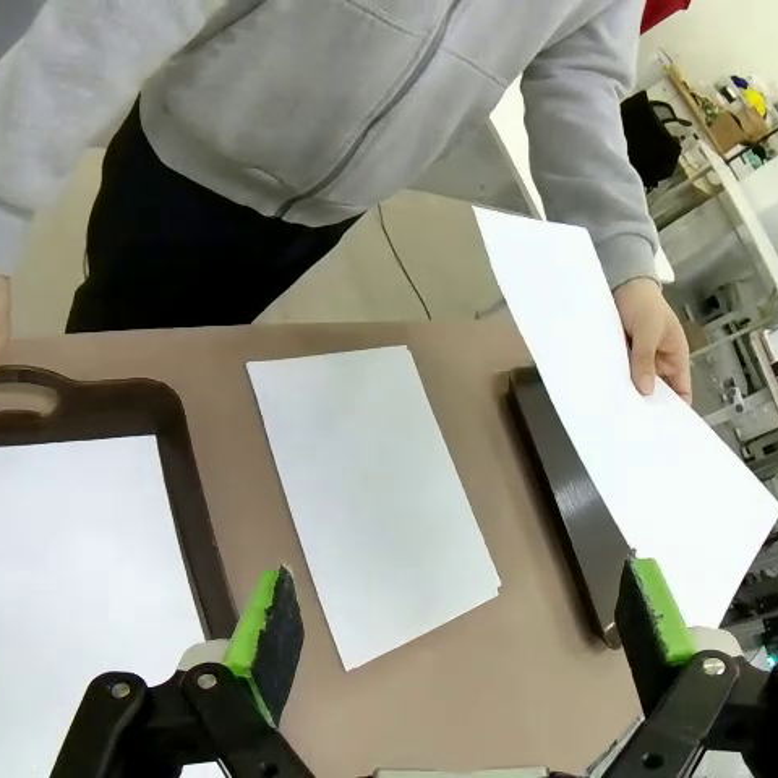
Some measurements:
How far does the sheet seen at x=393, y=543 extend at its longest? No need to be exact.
About 30 centimetres
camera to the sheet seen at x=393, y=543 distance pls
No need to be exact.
About 56 centimetres
